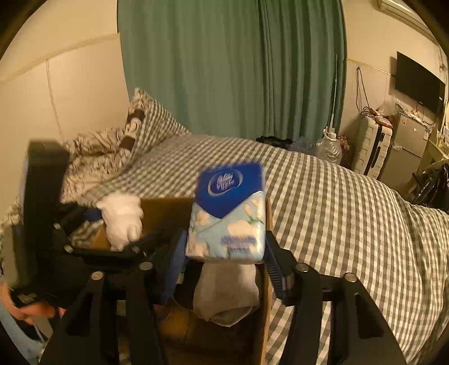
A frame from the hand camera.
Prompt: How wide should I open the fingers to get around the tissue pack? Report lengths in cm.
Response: 4.9 cm

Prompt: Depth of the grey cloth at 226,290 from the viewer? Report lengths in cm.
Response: 12.1 cm

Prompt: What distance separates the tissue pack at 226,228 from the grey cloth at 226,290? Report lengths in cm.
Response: 5.9 cm

